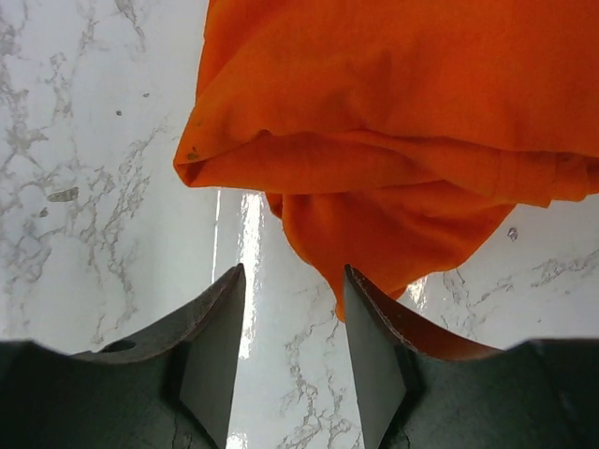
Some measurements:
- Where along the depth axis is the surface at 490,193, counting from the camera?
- 14.9 centimetres
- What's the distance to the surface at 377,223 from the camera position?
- 18.6 centimetres
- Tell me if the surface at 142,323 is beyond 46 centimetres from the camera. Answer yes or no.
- no
